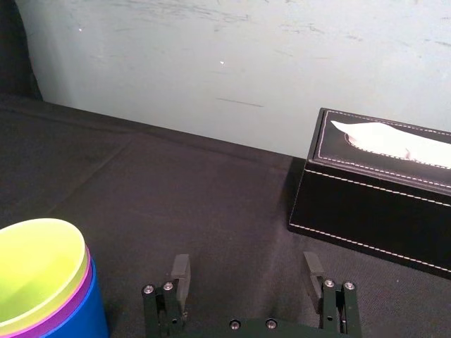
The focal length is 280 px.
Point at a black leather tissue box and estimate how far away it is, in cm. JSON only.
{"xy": [373, 196], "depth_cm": 24.4}
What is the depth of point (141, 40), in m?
0.681
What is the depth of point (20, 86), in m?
0.672
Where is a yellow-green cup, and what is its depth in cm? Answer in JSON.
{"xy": [43, 250], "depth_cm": 18.0}
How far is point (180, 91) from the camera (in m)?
0.727
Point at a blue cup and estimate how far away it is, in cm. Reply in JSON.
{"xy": [87, 323], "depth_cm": 16.2}
